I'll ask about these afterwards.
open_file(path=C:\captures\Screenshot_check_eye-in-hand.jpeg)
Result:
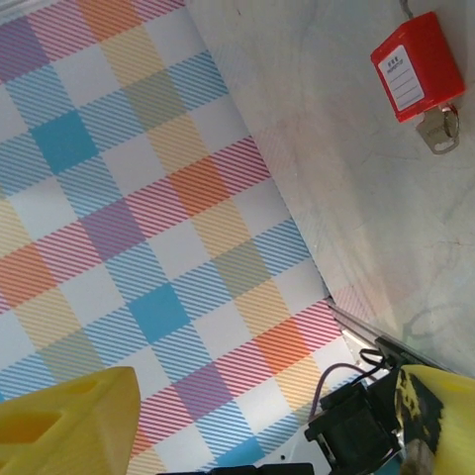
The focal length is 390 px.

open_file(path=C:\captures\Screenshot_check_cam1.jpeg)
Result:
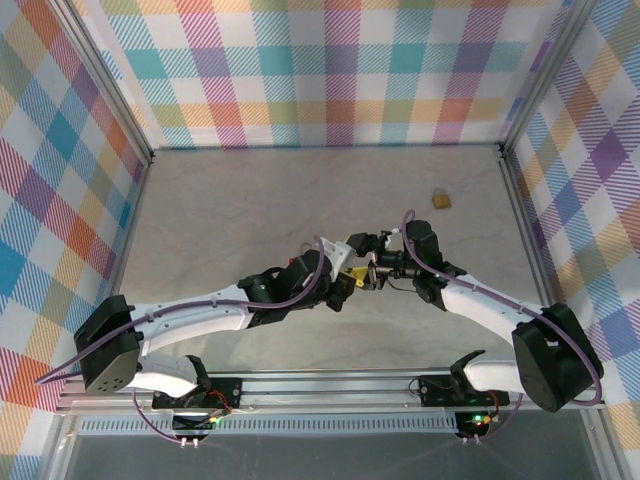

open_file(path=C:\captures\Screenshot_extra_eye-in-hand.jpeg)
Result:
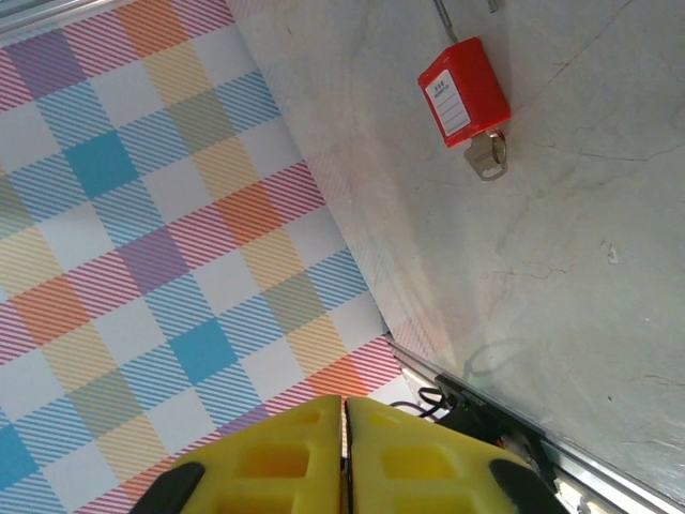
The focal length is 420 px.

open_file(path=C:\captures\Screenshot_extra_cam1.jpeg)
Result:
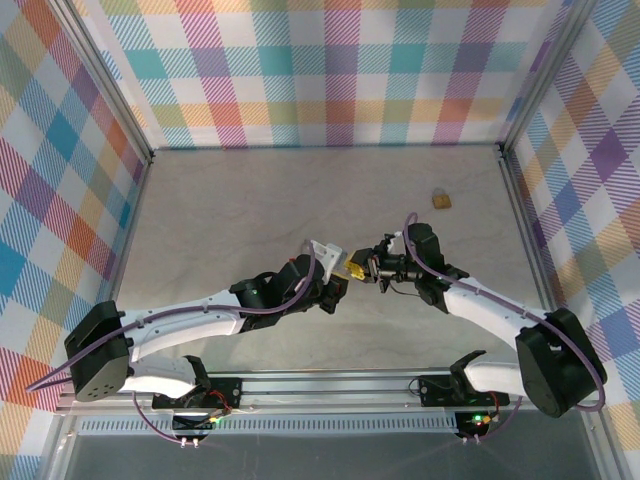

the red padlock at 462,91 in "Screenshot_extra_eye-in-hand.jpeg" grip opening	3.9 centimeters
